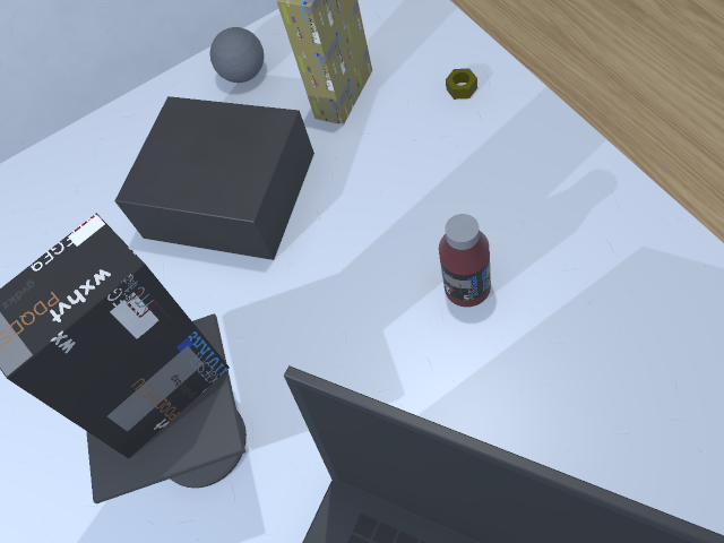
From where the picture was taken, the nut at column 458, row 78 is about 89.5cm away.
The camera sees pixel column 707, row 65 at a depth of 192.9cm.
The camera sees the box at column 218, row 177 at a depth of 79.1cm.
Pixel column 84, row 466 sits 73.6cm from the camera.
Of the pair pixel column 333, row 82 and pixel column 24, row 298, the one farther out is pixel column 333, row 82.
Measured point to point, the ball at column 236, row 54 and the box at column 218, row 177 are 20.0cm apart.
